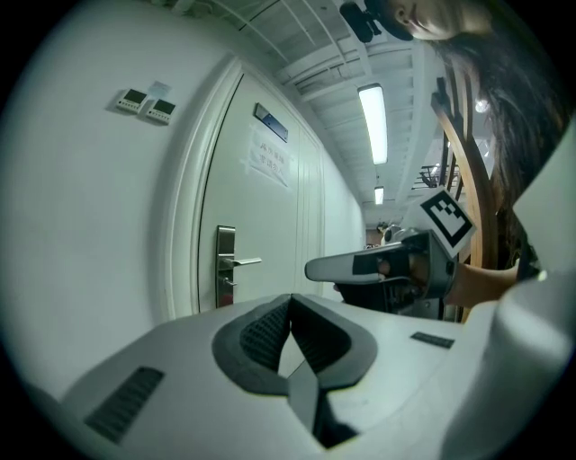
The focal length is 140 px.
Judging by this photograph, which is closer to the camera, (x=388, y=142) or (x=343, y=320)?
(x=343, y=320)

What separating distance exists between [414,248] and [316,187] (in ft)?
3.520

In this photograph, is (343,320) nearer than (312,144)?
Yes

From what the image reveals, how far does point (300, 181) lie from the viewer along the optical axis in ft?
2.922

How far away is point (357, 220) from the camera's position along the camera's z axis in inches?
112.05

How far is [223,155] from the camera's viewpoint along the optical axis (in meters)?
0.453

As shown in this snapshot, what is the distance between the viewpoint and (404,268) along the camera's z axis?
10.3 cm

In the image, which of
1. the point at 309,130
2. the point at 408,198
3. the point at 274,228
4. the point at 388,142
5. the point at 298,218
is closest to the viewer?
the point at 274,228

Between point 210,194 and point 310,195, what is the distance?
74.8 centimetres

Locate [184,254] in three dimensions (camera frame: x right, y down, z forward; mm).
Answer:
(-306, 74, 339)

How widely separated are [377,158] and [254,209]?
178.9cm

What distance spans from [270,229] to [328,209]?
0.882 meters

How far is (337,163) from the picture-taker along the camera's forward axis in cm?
178.5

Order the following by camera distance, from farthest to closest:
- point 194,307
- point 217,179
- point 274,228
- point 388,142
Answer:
1. point 388,142
2. point 274,228
3. point 217,179
4. point 194,307

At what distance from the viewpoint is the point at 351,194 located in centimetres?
242.0

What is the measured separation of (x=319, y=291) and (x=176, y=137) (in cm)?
129.5

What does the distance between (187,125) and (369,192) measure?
3.856 m

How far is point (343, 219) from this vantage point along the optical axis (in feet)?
6.108

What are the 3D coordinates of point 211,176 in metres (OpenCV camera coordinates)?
(-0.270, -0.187, 0.422)

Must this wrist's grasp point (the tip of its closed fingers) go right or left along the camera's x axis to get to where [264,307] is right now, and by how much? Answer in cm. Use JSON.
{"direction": "left", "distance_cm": 2.5}

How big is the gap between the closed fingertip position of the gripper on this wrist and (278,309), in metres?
0.027

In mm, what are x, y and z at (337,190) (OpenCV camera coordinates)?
(618, -511, 1656)

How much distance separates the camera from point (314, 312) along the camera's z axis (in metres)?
0.079

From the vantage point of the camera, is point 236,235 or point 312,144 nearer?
point 236,235

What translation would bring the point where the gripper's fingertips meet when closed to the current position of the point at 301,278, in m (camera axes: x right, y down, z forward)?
(0.072, 0.277, 0.762)

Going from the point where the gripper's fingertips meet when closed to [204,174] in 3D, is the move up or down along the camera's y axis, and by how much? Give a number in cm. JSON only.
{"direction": "up", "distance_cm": 24.0}

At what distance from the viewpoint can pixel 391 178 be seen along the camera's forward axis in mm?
2423
